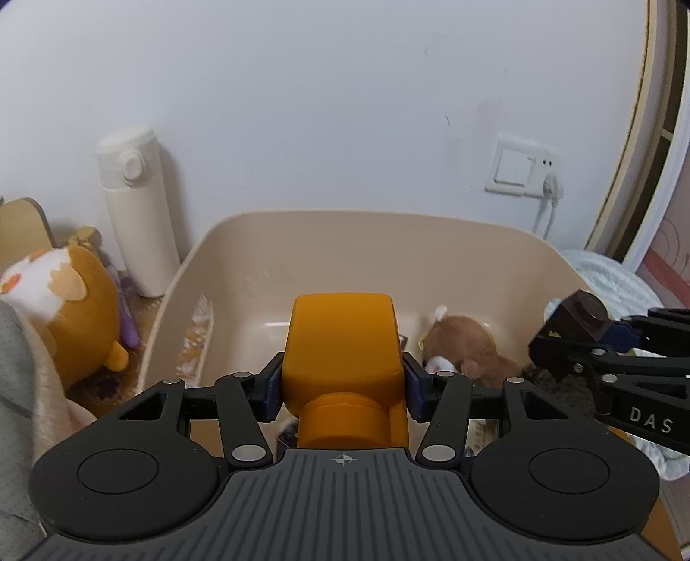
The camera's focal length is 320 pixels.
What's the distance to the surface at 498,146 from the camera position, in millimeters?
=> 389 millimeters
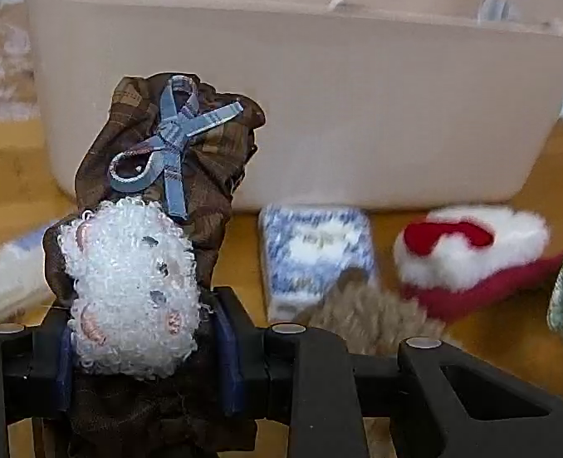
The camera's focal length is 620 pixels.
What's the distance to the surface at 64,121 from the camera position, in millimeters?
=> 260 millimeters
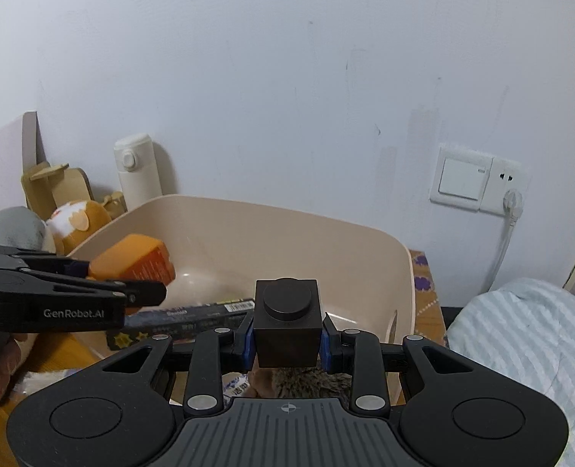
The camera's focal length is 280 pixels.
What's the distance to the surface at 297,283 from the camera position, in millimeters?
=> 124 millimeters
